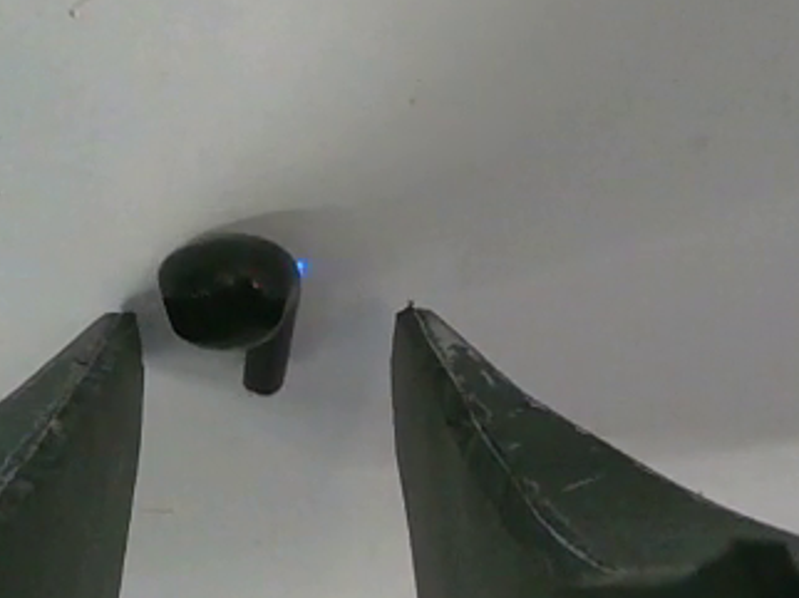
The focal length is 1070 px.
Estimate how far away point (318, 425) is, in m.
0.17
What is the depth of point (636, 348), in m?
0.17
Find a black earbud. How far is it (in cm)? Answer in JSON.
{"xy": [232, 274], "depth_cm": 14.1}
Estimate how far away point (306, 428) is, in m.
0.17
